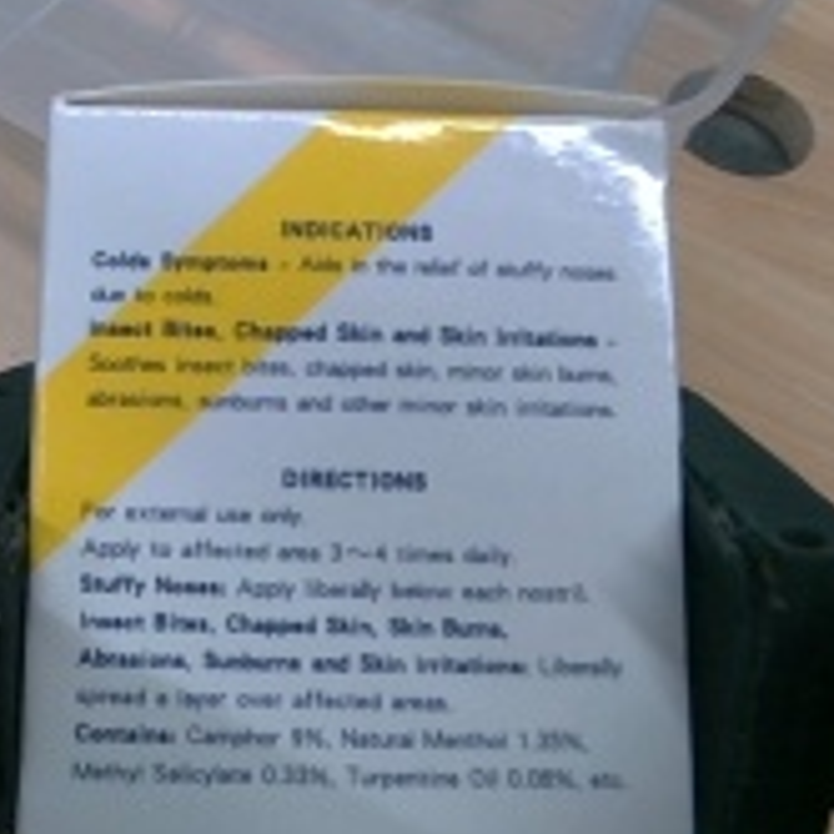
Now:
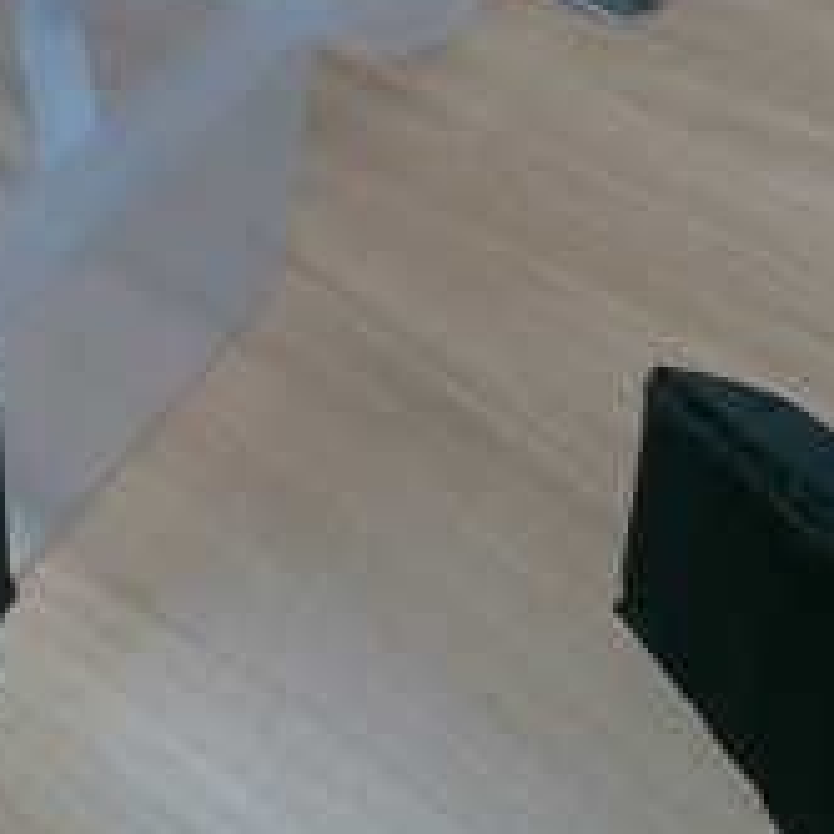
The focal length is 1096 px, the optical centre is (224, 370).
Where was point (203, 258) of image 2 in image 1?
hidden
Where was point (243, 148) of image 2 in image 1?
hidden
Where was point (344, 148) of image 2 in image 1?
hidden
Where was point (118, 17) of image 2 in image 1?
hidden
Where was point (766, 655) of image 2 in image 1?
on the gripper
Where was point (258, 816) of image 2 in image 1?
out of view
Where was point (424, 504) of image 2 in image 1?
hidden
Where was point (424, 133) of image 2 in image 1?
hidden
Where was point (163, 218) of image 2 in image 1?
hidden
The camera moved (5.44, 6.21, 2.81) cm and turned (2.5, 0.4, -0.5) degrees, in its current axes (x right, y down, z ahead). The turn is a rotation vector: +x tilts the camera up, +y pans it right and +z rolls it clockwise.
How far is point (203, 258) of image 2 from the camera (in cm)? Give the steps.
Match in image 1: hidden, so can't triangulate
Depth by eye ≈ 24.8 cm
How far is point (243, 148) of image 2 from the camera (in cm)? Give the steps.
Match in image 1: hidden, so can't triangulate
Depth by eye ≈ 24.0 cm
